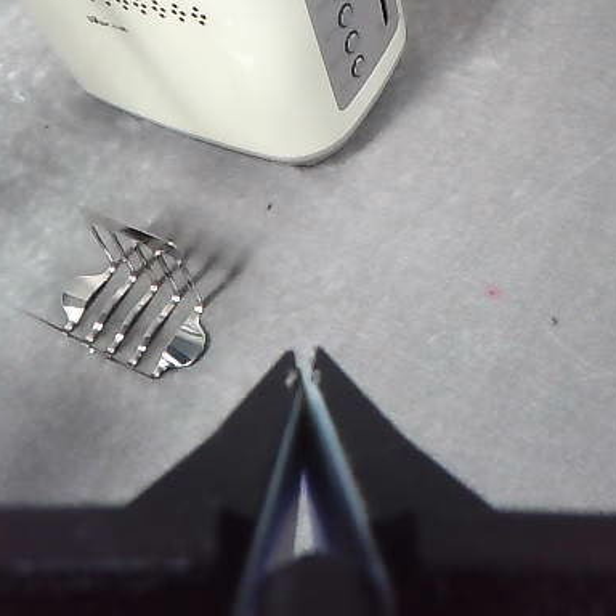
side-to-side offset of the rack at pixel column 133, row 303 from fingertips
=> 11.2 centimetres left
Would a 71 centimetres advance of the TCP along its approach vector fall short of the rack at pixel column 133, row 303? Answer yes or no.
=> no
